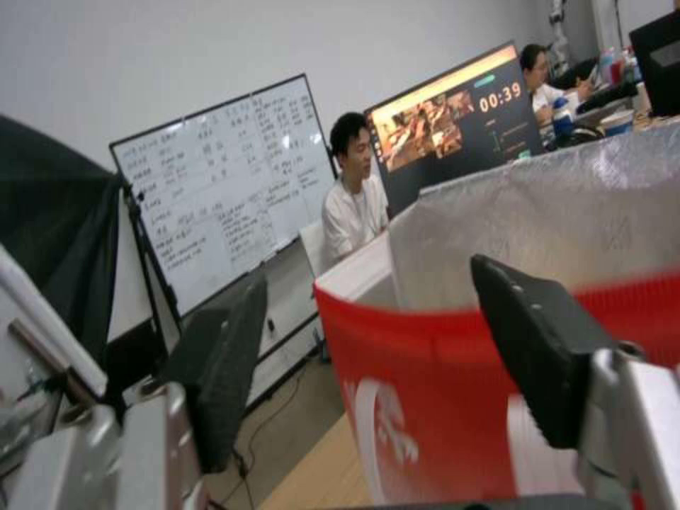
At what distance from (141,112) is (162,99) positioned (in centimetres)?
14.3

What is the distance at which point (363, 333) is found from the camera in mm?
207

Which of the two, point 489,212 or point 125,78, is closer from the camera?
point 489,212

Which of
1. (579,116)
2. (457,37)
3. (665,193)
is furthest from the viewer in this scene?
(457,37)

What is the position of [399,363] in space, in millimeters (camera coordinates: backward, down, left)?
(-190, 45, -34)

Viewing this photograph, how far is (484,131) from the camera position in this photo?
128.9 cm

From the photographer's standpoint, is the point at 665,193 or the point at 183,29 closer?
the point at 665,193

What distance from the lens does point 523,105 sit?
50.74 inches

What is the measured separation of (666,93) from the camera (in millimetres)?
1114

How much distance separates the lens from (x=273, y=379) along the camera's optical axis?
2.700 meters

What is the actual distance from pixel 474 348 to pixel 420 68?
368.0cm

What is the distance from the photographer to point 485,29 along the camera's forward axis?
4085 mm

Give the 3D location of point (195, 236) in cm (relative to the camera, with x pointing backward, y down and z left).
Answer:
(-221.6, -9.9, 92.0)

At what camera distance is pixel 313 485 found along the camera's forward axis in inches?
22.80

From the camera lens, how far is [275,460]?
2.005 m

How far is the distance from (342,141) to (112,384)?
1.799 metres

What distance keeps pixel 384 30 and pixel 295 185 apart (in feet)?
5.043

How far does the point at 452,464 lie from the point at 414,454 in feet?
0.083

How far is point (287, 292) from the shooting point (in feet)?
9.129

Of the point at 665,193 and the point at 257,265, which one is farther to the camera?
the point at 257,265

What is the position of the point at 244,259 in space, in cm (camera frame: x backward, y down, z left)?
(-238.5, 1.5, 65.4)

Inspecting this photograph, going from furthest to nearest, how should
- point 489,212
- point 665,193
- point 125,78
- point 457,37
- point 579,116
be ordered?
point 457,37
point 125,78
point 579,116
point 489,212
point 665,193

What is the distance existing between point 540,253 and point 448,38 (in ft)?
12.901
